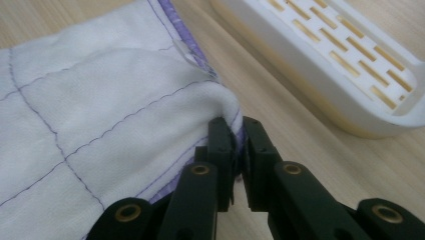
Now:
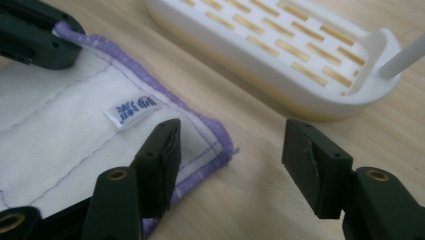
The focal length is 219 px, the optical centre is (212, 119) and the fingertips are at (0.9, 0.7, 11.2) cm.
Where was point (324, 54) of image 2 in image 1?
[373, 74]
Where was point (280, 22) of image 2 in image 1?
[336, 35]
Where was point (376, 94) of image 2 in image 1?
[422, 121]
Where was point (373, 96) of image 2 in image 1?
[419, 122]
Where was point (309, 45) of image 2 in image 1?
[360, 62]
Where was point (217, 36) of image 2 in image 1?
[278, 34]
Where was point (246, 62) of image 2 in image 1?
[300, 64]
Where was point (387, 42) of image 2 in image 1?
out of view
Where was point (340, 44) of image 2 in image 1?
[390, 67]
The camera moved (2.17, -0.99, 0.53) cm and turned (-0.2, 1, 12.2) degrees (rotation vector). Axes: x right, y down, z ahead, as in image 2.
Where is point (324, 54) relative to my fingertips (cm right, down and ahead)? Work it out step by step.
Same point in image 1: (373, 74)
Lens distortion: small
Corrected for the turn = (373, 74) rotated by (0.2, -1, -12.2) degrees = (354, 42)
Disparity in x = 354 − 324 = 30 px
Pixels from centre = 354 − 212 = 142 px
Depth = (focal length × move right − pixels from centre × move ahead) / disparity = (219 × 2.17 − 142 × 0.53) / 30 = (475.23 − 75.26) / 30 = 399.97 / 30 = 13.3 cm
Right of the camera = (x − centre x) × depth / focal length = (324 − 212) × 13.3 / 219 = 6.8 cm
Down from the camera = (y − centre y) × depth / focal length = (54 − 119) × 13.3 / 219 = -3.9 cm
Offset = (right, down, depth) − fingertips = (6.8, -3.9, 13.3) − (0.9, 0.7, 11.2) = (5.9, -4.6, 2.1) cm
Between the fingers? no
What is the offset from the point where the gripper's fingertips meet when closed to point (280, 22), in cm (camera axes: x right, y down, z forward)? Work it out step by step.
Same point in image 1: (336, 35)
Lens distortion: small
Corrected for the turn = (336, 35) rotated by (0.2, -1, -12.2) degrees = (311, 11)
Disparity in x = 311 − 280 = 31 px
Pixels from centre = 311 − 212 = 99 px
Depth = (focal length × move right − pixels from centre × move ahead) / disparity = (219 × 2.17 − 99 × 0.53) / 31 = (475.23 − 52.47) / 31 = 422.76 / 31 = 13.6 cm
Right of the camera = (x − centre x) × depth / focal length = (280 − 212) × 13.6 / 219 = 4.2 cm
Down from the camera = (y − centre y) × depth / focal length = (22 − 119) × 13.6 / 219 = -6.0 cm
Offset = (right, down, depth) − fingertips = (4.2, -6.0, 13.6) − (0.9, 0.7, 11.2) = (3.3, -6.7, 2.4) cm
Between the fingers? no
